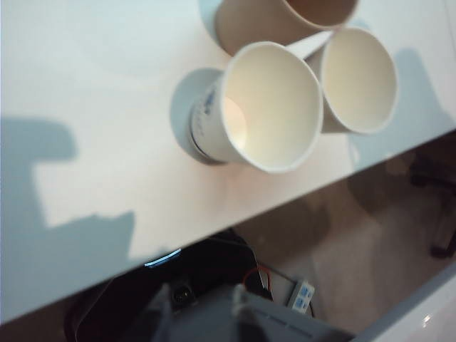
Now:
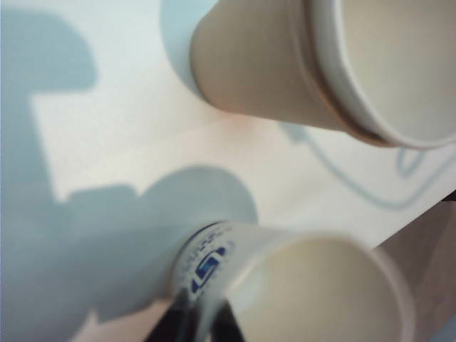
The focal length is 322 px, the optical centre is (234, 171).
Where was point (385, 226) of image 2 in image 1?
[351, 164]
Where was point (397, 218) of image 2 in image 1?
[360, 161]
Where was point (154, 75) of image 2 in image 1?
[195, 29]
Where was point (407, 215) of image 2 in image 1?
[369, 161]
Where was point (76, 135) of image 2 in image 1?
[151, 54]
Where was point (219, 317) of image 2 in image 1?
on the gripper
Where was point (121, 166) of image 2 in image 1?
[173, 77]
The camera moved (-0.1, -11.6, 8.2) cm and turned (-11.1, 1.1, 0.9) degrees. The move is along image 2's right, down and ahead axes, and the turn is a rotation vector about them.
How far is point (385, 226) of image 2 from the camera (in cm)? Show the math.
Match in image 1: (351, 164)
Lens distortion: small
Without the rotation = (351, 164) rotated by (11.1, -1.1, -0.9) degrees = (346, 99)
Shift in y = 99 - 226 = -127 px
Pixels from centre = 99 - 171 = -72 px
Depth = (focal length × move down - pixels from centre × move ahead) / shift = (322 × (-11.6) - (-72) × 8.2) / (-127) = (-3735.2 - (-590.4)) / (-127) = -3144.8 / (-127) = 24.8 cm
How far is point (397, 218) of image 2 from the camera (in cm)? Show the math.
Match in image 1: (360, 161)
Lens distortion: small
Without the rotation = (360, 161) rotated by (11.1, -1.1, -0.9) degrees = (355, 96)
Shift in y = 96 - 218 = -122 px
Pixels from centre = 96 - 171 = -75 px
Depth = (focal length × move down - pixels from centre × move ahead) / shift = (322 × (-11.6) - (-75) × 8.2) / (-122) = (-3735.2 - (-615)) / (-122) = -3120.2 / (-122) = 25.6 cm
